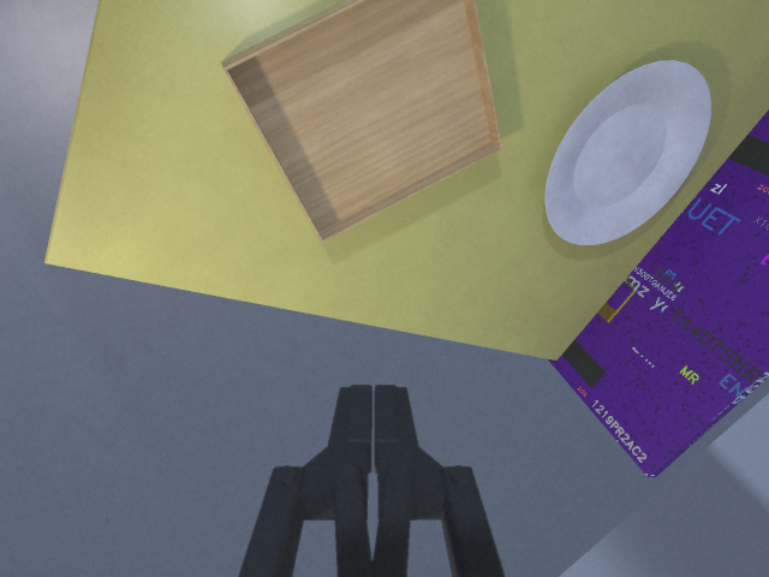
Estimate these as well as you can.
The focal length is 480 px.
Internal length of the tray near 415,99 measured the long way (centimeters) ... 21.2
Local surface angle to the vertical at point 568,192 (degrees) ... 72
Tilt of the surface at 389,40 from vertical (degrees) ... 90
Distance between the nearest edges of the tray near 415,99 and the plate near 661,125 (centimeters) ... 7.5
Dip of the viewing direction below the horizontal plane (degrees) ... 47
